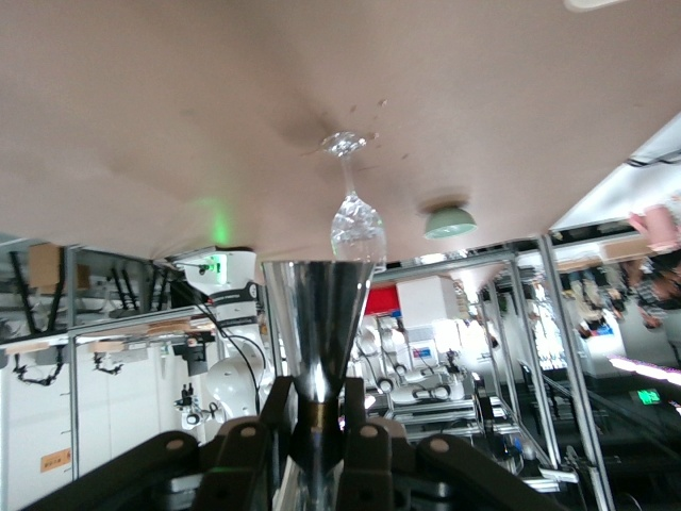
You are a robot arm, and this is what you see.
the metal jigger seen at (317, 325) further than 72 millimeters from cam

yes

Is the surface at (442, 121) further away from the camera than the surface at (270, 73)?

yes

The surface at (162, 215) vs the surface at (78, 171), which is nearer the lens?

the surface at (78, 171)

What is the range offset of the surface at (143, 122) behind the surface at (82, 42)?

131 millimeters

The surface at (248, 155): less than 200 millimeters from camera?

no

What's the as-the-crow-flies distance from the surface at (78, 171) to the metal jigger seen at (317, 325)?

582 millimeters

